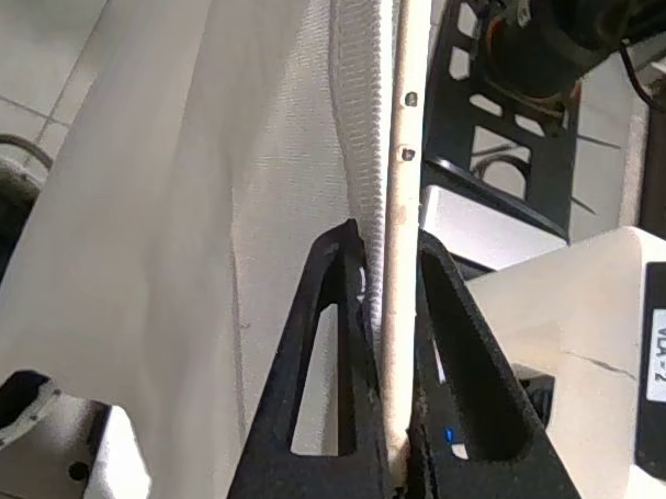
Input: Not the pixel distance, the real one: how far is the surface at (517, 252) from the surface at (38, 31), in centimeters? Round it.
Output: 114
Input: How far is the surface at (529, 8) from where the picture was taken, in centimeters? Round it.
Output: 60
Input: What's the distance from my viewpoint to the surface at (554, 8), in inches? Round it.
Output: 23
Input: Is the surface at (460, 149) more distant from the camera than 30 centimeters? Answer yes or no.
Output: Yes.
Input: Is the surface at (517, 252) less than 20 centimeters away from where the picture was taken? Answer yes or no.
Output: No.
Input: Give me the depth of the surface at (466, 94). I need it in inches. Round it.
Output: 25
